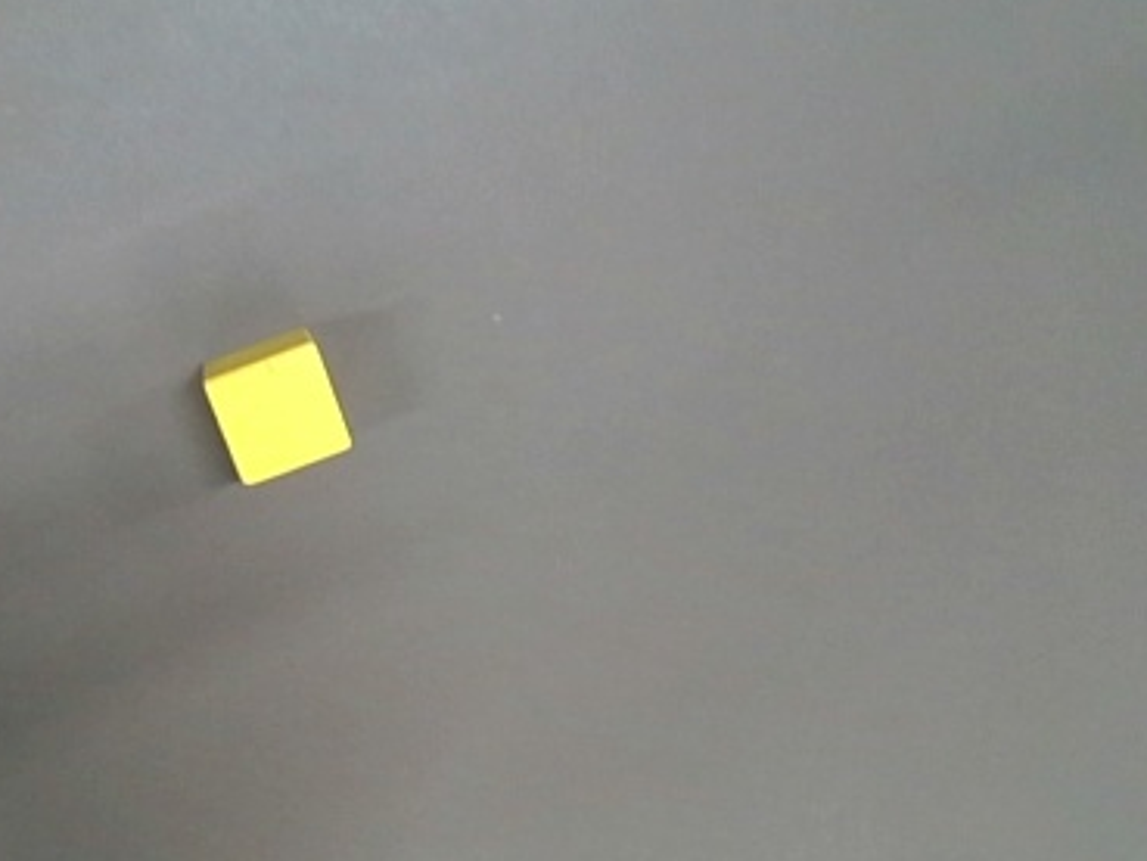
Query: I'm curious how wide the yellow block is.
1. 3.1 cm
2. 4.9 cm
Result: 2
